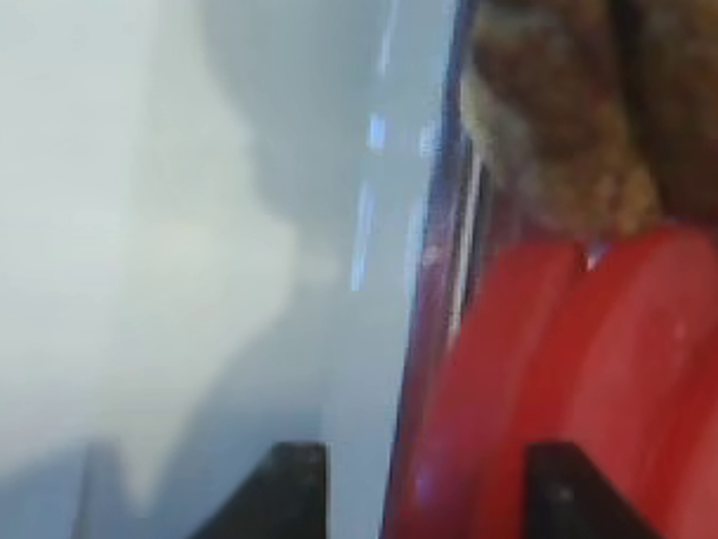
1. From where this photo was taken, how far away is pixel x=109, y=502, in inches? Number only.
7.1
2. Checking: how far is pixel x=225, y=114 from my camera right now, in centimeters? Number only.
17.9
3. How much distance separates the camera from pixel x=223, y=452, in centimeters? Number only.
18.2
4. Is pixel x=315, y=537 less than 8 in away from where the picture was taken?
Yes.
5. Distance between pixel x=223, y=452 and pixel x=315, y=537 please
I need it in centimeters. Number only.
7.8
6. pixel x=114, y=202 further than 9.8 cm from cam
Yes.
